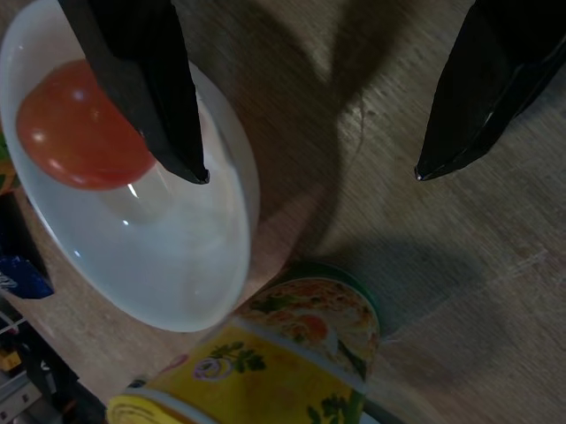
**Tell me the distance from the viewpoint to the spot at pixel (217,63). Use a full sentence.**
The depth of the spot at pixel (217,63) is 5.6 inches.

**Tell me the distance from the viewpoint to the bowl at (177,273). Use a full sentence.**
The depth of the bowl at (177,273) is 7.4 inches.

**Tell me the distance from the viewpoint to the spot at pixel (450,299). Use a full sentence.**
The depth of the spot at pixel (450,299) is 5.6 inches.

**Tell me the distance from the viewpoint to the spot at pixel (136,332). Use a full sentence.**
The depth of the spot at pixel (136,332) is 11.9 inches.

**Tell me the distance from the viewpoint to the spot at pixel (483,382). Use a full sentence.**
The depth of the spot at pixel (483,382) is 6.0 inches.

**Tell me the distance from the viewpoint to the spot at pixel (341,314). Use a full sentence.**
The depth of the spot at pixel (341,314) is 5.5 inches.

